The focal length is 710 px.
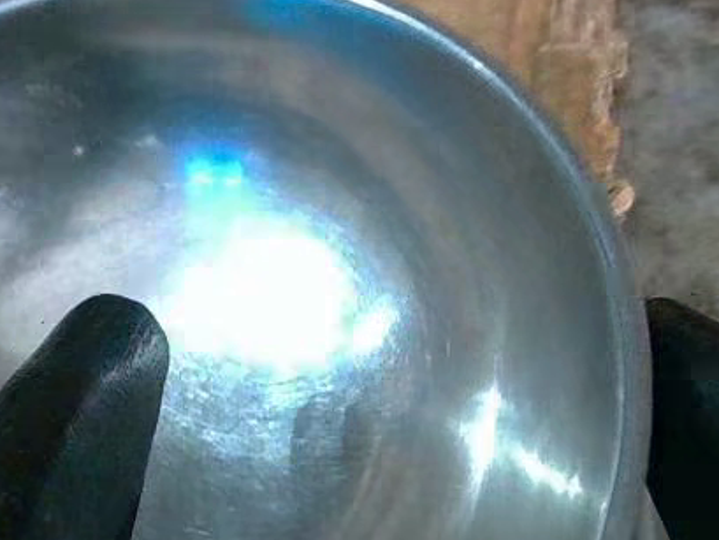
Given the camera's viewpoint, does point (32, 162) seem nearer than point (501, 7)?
Yes

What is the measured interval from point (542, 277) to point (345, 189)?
0.157ft

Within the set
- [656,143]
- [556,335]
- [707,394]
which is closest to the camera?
[707,394]

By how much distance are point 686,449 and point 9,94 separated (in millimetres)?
130

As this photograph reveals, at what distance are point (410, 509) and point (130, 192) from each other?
0.087 metres

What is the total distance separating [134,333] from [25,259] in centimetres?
7.0

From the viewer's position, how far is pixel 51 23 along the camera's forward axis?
5.20 inches

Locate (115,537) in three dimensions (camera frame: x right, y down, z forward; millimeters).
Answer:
(-26, 29, 76)

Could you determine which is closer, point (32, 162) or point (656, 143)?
point (32, 162)

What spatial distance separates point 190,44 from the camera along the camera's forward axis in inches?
5.43

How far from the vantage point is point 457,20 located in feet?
0.734

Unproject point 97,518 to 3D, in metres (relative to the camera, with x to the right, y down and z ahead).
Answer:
(-0.027, 0.025, 0.072)

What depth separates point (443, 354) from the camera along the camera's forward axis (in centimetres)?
13.6

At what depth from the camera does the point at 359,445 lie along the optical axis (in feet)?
0.459

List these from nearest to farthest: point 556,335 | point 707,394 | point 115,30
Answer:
point 707,394 → point 556,335 → point 115,30

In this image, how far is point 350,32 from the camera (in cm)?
13.5

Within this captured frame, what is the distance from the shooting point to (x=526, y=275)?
0.405ft

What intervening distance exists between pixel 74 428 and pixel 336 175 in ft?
0.296

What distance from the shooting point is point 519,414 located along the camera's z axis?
0.121 meters

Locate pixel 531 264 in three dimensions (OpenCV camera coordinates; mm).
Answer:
(29, -1, 123)

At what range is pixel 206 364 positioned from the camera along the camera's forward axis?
0.146 m

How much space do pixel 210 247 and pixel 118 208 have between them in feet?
0.071

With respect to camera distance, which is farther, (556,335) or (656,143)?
(656,143)
